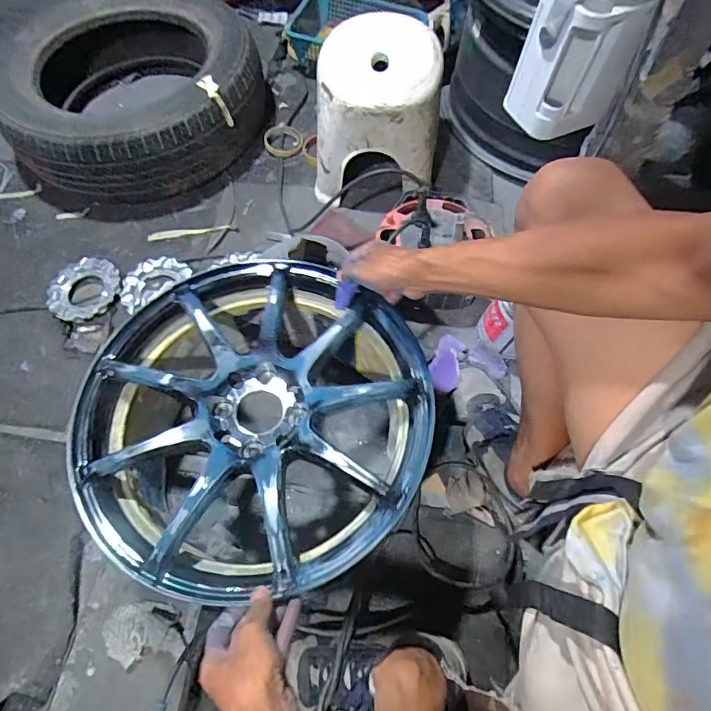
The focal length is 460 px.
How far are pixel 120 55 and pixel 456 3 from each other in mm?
755

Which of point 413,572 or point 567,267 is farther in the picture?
point 413,572

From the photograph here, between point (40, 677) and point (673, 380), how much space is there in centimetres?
83.0

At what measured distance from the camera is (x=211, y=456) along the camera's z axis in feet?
1.798

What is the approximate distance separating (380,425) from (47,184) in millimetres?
852

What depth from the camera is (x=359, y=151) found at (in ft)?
2.716

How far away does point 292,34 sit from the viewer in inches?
40.09

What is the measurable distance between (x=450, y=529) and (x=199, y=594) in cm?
36.2

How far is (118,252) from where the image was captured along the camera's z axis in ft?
2.987

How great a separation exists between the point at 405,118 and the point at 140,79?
72.7 centimetres

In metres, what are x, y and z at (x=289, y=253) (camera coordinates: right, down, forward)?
(-0.119, -0.184, 0.832)

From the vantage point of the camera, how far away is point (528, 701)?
38.7 cm

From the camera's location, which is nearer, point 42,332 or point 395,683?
point 395,683

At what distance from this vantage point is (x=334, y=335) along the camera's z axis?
607mm

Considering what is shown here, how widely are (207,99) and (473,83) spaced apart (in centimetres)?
51.7

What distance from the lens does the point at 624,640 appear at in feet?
1.056

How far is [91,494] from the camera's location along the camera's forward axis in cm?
51.5

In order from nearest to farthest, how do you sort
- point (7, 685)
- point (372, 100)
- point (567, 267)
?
point (567, 267) < point (7, 685) < point (372, 100)

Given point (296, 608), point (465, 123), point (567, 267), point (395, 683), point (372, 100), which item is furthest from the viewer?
point (465, 123)

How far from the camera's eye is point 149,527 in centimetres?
54.4

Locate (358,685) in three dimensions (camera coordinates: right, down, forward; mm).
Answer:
(3, 376, 526)

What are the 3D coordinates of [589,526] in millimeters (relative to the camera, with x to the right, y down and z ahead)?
(189, 138, 373)
